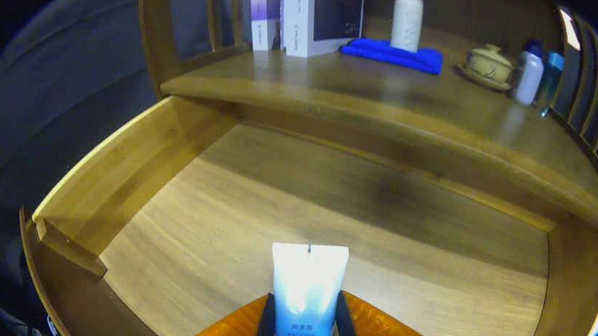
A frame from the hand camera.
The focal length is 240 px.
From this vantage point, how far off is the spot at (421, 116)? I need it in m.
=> Around 0.142 metres.
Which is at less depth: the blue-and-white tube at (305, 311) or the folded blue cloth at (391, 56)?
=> The blue-and-white tube.
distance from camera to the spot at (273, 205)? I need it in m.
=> Around 0.230 metres.
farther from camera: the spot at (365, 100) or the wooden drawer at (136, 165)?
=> The wooden drawer at (136, 165).
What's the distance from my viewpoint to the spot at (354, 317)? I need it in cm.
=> Around 9.3 centimetres.
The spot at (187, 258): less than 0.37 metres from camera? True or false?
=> True.
